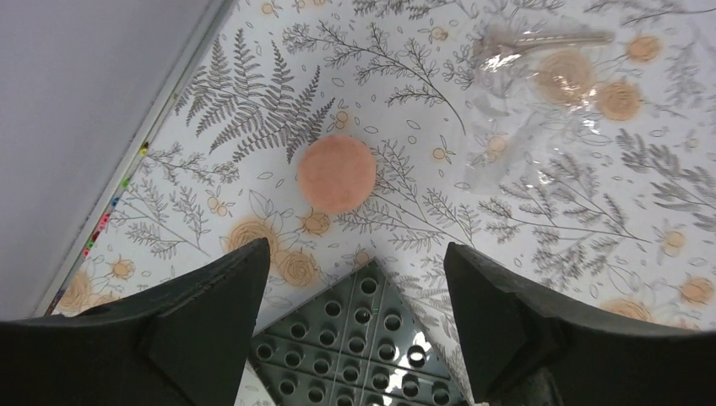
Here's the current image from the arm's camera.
As for the surface at (521,68) and the surface at (154,342), the farther away is the surface at (521,68).
The surface at (154,342) and the surface at (521,68) are 11 in apart.
The depth of the surface at (577,295) is 10 in.
The surface at (274,306) and the surface at (683,32) are 14 in apart.
Along the camera's viewing axis, the surface at (88,15) is 10 in out.
Relative to the camera, the surface at (683,32) sits at a depth of 10 in.
The surface at (274,306) lies at roughly 11 in from the camera.
From where the picture was taken, the surface at (322,158) is about 10 in away.
